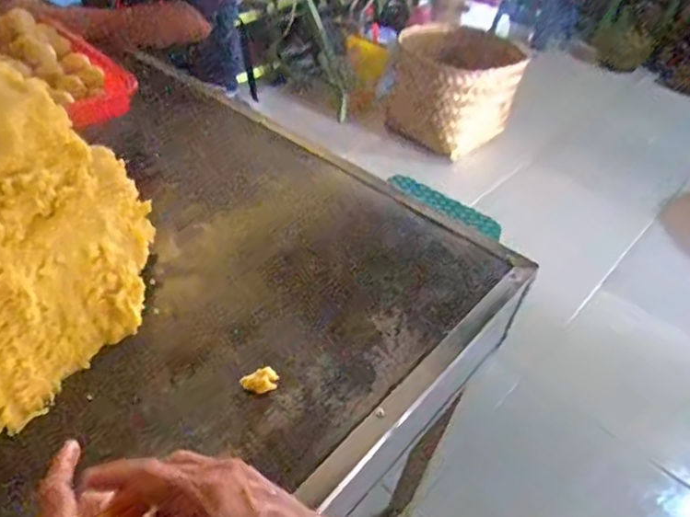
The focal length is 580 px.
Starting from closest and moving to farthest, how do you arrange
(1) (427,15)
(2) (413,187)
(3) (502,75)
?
(2) (413,187) → (3) (502,75) → (1) (427,15)

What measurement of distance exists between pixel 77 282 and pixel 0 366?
0.319 feet

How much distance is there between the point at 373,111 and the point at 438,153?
0.291 metres

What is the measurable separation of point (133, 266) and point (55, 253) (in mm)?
108

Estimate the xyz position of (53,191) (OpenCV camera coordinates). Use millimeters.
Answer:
(-246, -56, 479)

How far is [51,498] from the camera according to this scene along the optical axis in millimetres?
376

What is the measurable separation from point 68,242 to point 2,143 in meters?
0.100

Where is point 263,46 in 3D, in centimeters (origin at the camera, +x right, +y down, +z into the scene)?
(-33.6, -87.9, 237.9)

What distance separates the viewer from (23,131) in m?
0.458

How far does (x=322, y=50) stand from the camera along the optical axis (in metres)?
2.197

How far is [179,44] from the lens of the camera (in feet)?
3.690

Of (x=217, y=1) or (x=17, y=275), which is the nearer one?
(x=17, y=275)

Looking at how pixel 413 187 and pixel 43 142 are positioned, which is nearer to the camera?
pixel 43 142

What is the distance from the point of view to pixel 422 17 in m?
2.309

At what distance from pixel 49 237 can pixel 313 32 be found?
6.272ft

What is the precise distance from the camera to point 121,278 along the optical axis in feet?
1.879

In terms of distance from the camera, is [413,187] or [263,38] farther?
[263,38]

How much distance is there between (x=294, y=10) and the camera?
2.215 metres

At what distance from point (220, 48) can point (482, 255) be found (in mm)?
814

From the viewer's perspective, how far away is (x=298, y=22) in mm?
2230

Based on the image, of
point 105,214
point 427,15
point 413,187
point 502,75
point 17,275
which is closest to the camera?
point 17,275

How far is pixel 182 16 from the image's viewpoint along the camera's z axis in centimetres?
109.4

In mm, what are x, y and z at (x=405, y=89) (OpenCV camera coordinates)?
(211, -588, 2016)
